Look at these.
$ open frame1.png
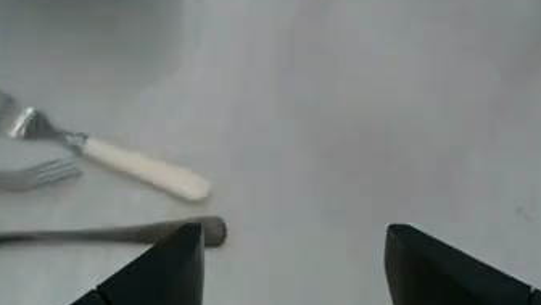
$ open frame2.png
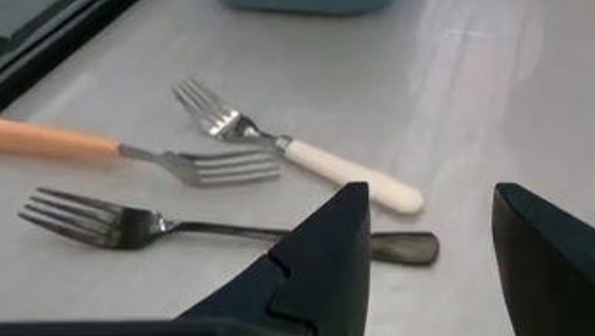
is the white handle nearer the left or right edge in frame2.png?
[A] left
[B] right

[B]

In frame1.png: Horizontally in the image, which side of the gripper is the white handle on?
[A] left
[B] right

[A]

